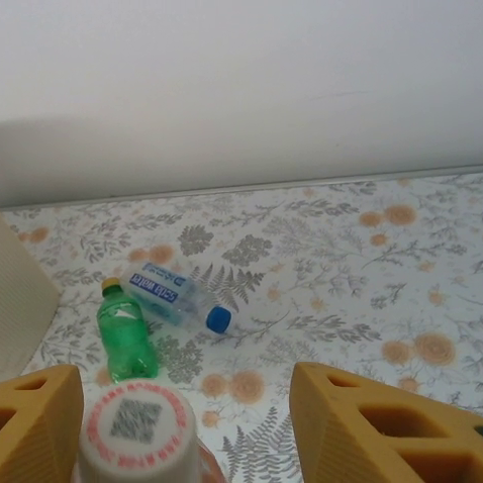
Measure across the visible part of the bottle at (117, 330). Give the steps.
Real size ≈ 5.9 cm
Endpoints: (101, 334), (145, 324)
Size in the image = sqrt((145 - 101)^2 + (334 - 324)^2) = 45 px
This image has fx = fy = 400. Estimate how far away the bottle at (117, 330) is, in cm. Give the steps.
Distance from the camera = focal length * real size / size in the image = 400 * 5.9 / 45 = 52.4 cm
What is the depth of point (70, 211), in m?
0.771
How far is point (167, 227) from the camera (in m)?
0.676
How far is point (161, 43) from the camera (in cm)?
56.1
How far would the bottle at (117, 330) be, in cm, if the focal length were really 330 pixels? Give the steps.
Distance from the camera = focal length * real size / size in the image = 330 * 5.9 / 45 = 43.3 cm
